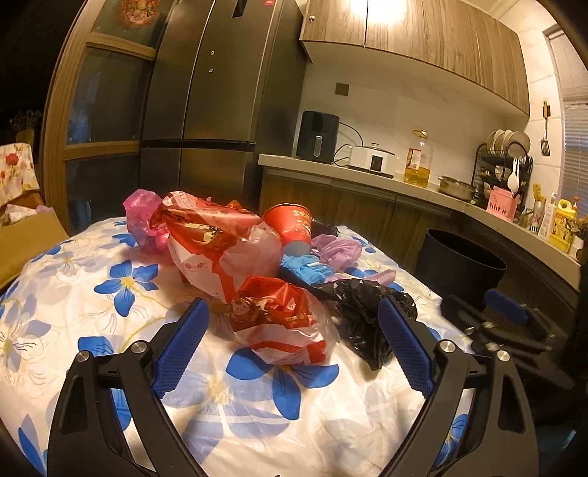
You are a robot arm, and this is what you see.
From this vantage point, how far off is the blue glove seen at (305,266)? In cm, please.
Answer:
29.8
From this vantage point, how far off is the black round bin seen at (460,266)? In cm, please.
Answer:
33.4
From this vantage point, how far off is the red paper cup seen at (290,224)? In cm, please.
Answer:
35.5
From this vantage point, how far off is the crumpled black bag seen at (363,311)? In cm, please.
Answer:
20.5
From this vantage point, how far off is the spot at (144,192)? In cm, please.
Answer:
26.0
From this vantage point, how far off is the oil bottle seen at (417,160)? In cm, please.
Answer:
108.9
